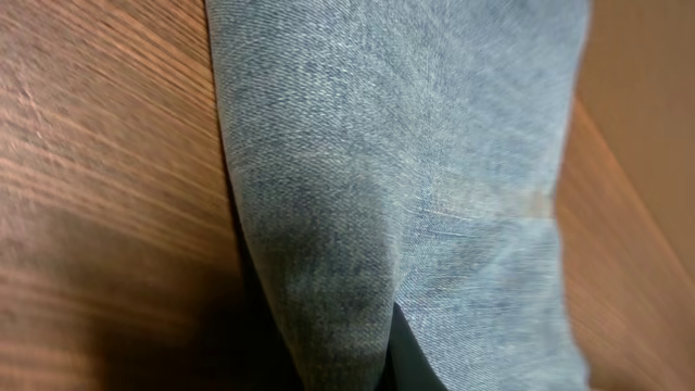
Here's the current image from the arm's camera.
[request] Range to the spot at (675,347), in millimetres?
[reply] about 392 millimetres
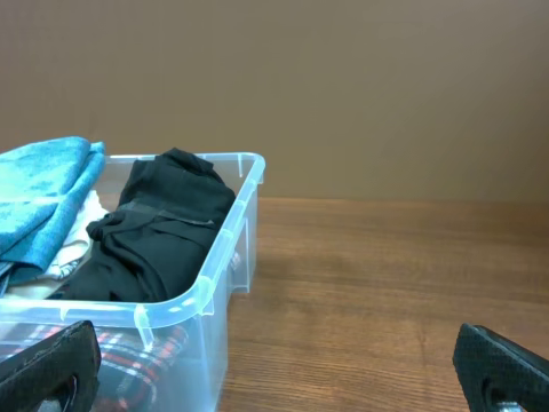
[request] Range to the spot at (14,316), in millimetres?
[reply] about 208 millimetres
